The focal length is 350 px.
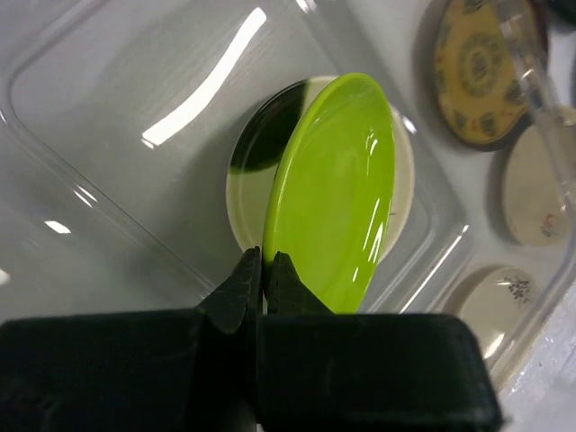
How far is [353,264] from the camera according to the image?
21.1 centimetres

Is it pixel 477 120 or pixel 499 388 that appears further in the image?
pixel 499 388

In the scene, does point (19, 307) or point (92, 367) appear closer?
point (92, 367)

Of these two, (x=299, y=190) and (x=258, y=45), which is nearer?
(x=299, y=190)

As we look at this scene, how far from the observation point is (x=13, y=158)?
18.4cm

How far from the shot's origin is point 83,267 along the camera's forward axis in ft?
0.68

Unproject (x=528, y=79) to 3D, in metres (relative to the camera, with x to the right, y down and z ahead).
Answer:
(0.235, -0.136, 0.346)

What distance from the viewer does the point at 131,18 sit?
0.20m

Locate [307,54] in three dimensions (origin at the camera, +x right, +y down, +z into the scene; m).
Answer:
(0.011, -0.113, 0.244)

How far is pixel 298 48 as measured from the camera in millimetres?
240

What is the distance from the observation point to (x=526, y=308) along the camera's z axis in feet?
1.36

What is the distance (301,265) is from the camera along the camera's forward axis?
17.8 centimetres

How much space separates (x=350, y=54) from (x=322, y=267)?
0.16 meters

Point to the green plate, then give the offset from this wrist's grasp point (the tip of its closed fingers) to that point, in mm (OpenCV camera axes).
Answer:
(337, 189), offset (32, -33, 42)

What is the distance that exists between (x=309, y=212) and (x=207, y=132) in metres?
0.09

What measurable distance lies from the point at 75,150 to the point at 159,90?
0.192 feet

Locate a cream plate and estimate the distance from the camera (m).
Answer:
(241, 202), 0.223 m

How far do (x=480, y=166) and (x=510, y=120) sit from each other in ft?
0.18

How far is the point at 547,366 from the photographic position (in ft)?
1.51
